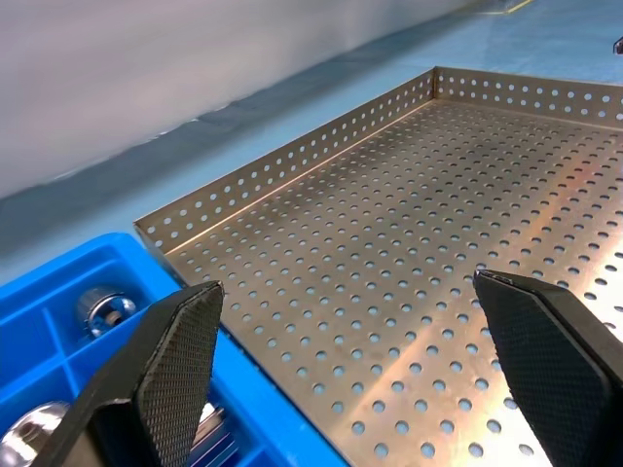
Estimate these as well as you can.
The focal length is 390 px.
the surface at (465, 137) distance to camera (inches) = 17
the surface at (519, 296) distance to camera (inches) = 3
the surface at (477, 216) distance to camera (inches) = 13
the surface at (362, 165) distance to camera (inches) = 17
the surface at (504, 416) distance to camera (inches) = 8
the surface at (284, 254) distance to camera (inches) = 13
